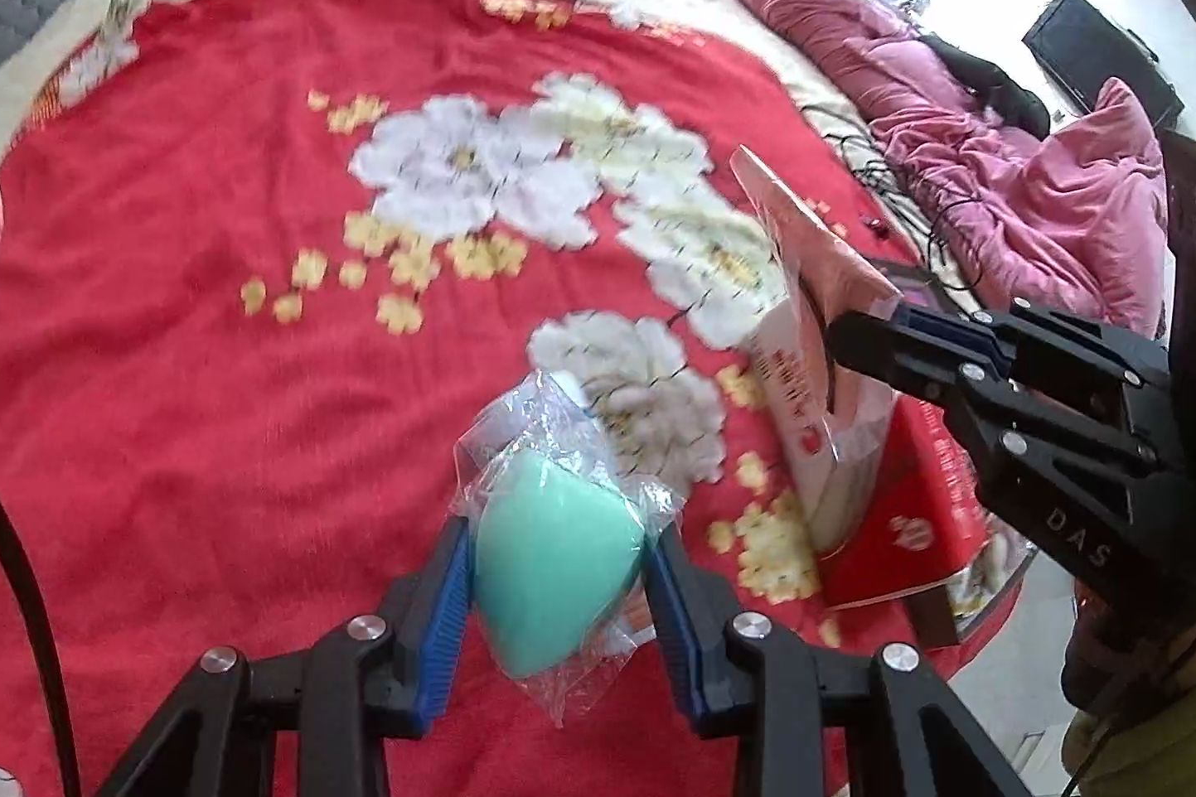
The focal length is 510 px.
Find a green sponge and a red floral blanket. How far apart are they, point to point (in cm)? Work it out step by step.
Green sponge: at (559, 543), depth ≈ 10.2 cm
Red floral blanket: at (292, 221), depth ≈ 23.6 cm
Gap in the image plane ≈ 19.2 cm
Depth gap = 23.6 − 10.2 = 13.4 cm
Total distance = √(gap in the image plane² + depth gap²) = √(19.2² + 13.4²) = 23.4 cm
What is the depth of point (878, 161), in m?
0.600
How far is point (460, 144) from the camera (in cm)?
30.7
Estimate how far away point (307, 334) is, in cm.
21.1
